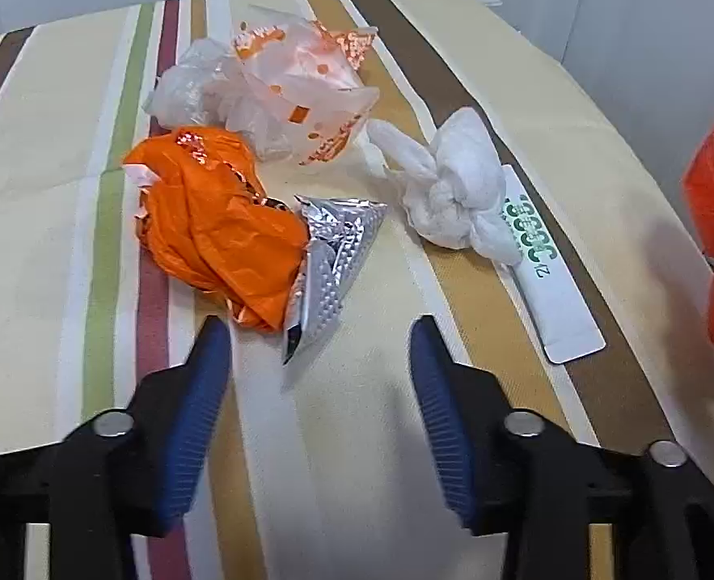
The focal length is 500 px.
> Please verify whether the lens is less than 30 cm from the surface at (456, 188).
yes
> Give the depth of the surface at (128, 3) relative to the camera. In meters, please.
approx. 0.41 m
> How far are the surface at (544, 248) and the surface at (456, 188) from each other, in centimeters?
approx. 4 cm
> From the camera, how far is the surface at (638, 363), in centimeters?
approx. 16 cm
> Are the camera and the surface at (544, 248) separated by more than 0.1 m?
yes
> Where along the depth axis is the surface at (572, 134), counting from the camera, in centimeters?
approx. 24 cm
